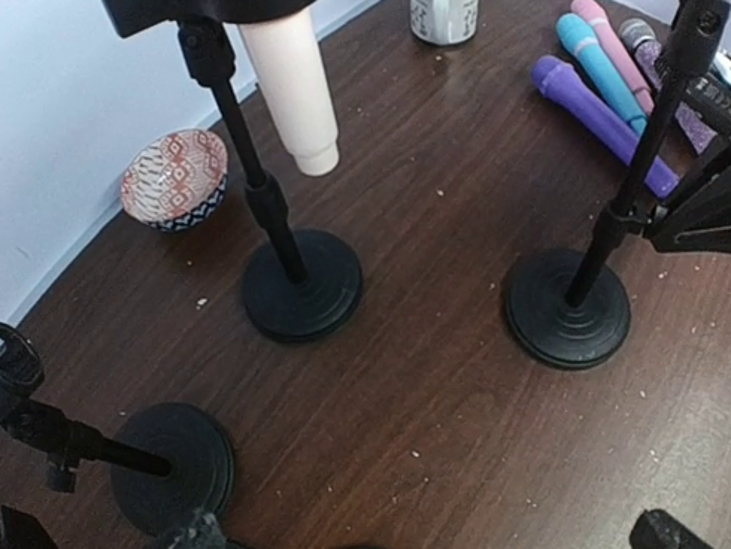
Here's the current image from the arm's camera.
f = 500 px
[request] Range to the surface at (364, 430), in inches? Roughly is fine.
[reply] The surface at (364, 430) sits about 15in away.
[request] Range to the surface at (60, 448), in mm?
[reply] Somewhere near 242mm.
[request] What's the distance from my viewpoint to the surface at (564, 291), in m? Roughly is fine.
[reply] Maybe 0.40m.
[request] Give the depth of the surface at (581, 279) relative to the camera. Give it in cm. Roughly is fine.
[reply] About 36cm.
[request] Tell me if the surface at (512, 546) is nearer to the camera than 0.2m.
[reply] no
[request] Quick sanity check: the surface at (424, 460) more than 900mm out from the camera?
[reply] no
